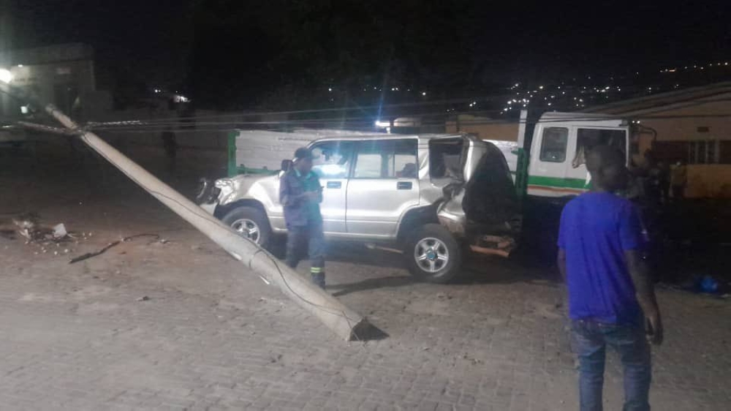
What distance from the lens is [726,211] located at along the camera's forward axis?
1859cm

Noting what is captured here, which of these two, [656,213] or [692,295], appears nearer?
[692,295]

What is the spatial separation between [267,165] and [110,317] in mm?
5076

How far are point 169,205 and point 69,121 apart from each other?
2.11 m

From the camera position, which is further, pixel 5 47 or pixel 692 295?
pixel 5 47

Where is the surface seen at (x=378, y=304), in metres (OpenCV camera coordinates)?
(0.14, 1.11, 8.09)

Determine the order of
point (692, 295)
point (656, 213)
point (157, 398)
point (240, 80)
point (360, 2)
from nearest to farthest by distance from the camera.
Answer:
point (157, 398)
point (692, 295)
point (656, 213)
point (360, 2)
point (240, 80)

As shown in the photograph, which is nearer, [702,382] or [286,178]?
[702,382]

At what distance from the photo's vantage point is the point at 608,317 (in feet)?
12.5

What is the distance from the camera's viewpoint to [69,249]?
10578 mm

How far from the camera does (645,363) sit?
12.7ft

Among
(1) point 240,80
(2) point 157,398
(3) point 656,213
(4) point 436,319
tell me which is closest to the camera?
(2) point 157,398

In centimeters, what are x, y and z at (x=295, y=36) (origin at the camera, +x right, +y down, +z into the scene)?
(-221, -534, 2295)

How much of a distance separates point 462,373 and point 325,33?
18.1m

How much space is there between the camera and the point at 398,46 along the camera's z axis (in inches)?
866

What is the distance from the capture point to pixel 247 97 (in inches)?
1088

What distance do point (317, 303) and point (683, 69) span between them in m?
4.34

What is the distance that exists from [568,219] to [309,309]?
3.65 metres

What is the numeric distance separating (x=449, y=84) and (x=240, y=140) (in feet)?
42.3

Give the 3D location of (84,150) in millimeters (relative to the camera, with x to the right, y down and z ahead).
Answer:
(-9279, -1822, 23922)

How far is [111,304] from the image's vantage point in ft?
25.7

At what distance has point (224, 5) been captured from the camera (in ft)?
88.4

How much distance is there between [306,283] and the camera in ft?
24.1
